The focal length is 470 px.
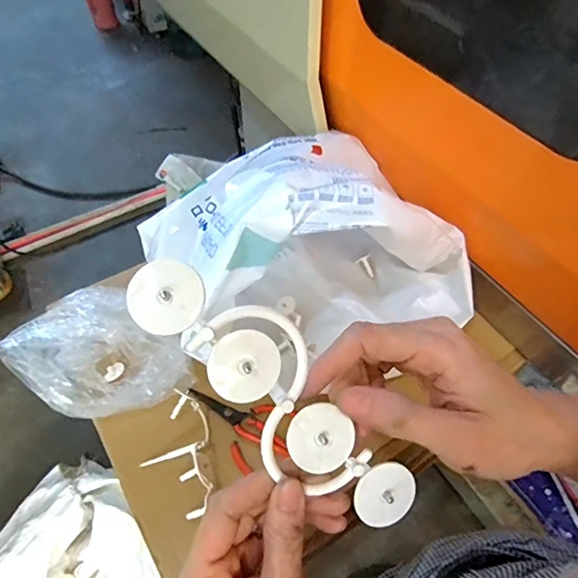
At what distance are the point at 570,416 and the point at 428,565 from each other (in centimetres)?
26.9

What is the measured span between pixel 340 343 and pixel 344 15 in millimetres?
572

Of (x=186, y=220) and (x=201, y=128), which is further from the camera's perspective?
(x=201, y=128)

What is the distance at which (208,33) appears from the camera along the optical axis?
3.256 ft

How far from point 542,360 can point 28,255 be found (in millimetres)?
1678

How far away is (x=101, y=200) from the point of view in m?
1.835

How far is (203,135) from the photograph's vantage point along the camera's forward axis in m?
1.883

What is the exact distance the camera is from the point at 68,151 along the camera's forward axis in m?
1.985

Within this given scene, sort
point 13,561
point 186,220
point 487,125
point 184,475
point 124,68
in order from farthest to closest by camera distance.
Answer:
point 124,68 → point 13,561 → point 186,220 → point 184,475 → point 487,125

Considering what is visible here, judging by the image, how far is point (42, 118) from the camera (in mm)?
2102

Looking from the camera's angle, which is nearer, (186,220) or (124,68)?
(186,220)

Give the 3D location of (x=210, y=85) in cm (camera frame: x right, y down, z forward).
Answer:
(-33.0, -85.8, 198.8)

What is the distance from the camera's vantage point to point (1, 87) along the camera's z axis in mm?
2240

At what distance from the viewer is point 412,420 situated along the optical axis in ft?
0.681

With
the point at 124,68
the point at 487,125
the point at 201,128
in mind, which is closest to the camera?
the point at 487,125

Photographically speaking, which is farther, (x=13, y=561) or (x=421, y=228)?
(x=13, y=561)

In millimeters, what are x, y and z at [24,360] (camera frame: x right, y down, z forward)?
(-308, 83, 560)

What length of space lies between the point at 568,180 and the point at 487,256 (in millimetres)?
192

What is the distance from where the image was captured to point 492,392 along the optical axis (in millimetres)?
218

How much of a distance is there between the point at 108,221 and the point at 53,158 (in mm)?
453

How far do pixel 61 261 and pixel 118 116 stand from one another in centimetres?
76.1

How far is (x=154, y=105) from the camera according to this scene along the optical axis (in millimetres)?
2055

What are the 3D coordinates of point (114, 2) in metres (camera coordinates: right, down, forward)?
(-0.888, -1.460, 2.420)
